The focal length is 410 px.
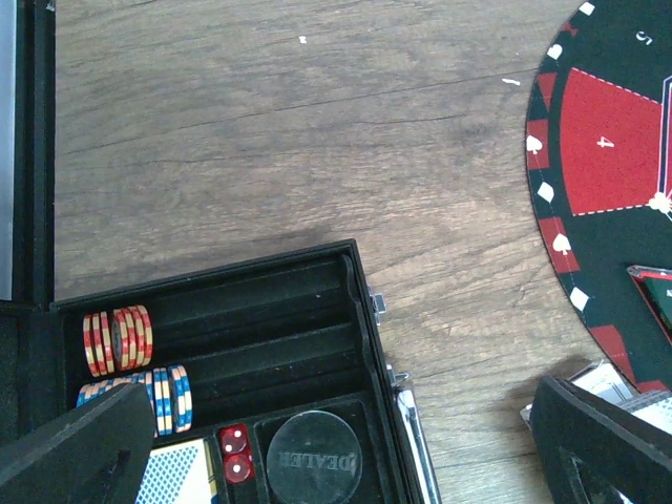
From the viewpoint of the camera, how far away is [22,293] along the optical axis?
323 millimetres

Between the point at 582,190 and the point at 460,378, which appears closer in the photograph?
the point at 460,378

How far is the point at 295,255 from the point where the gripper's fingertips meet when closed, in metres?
0.181

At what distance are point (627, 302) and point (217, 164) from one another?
32.4cm

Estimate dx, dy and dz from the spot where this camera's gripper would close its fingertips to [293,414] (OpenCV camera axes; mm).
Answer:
(-31, 67, 169)

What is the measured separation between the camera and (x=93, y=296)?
0.853ft

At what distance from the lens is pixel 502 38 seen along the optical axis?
1.172 ft

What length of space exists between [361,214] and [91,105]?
245 millimetres

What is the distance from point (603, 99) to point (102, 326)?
41.4cm

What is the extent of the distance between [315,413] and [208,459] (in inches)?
2.75

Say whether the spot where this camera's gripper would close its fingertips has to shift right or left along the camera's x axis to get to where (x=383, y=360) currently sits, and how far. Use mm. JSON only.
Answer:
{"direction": "right", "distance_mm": 26}

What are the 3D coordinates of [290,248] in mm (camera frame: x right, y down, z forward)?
(-37, -5, 308)

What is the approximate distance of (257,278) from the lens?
0.941 ft

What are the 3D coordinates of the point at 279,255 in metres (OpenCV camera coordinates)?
(-0.040, 0.000, 0.270)

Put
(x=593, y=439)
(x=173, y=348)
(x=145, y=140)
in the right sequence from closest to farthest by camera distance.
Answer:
1. (x=593, y=439)
2. (x=173, y=348)
3. (x=145, y=140)

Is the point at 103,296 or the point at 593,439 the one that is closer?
the point at 593,439

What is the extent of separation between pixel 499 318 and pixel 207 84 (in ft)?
0.984

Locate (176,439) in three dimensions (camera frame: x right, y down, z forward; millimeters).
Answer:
(-100, 112, 249)

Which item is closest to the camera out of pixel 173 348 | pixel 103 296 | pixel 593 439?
pixel 593 439

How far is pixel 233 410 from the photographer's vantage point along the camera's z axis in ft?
0.880

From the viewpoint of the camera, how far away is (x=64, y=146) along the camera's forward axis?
0.331 metres

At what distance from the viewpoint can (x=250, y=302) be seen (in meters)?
0.286

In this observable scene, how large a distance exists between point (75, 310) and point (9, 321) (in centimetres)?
3.4

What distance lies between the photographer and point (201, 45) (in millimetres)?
356

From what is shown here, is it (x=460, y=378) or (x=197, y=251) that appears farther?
(x=197, y=251)

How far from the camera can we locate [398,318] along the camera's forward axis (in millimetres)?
294

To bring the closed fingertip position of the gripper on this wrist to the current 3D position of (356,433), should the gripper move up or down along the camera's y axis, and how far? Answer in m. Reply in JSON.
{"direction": "down", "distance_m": 0.080}
